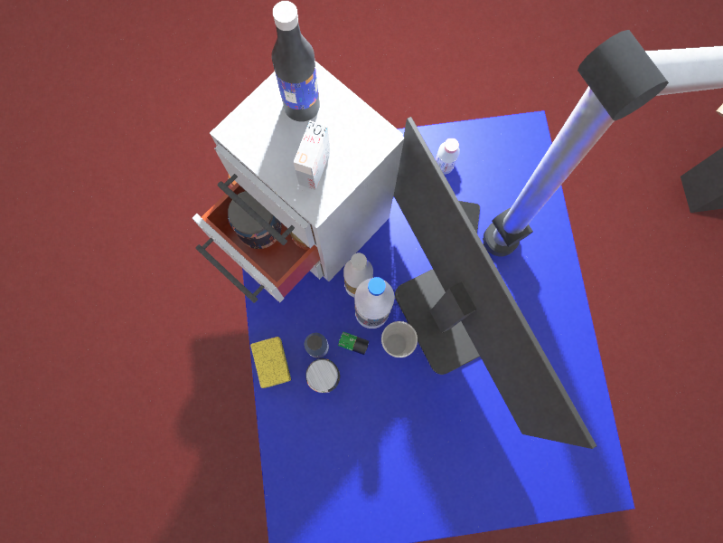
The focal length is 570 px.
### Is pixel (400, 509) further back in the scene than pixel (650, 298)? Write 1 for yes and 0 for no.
0

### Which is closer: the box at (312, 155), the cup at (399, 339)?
I'd say the box.

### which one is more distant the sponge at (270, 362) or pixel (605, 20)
That's pixel (605, 20).

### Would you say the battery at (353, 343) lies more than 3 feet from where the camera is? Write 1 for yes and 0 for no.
1

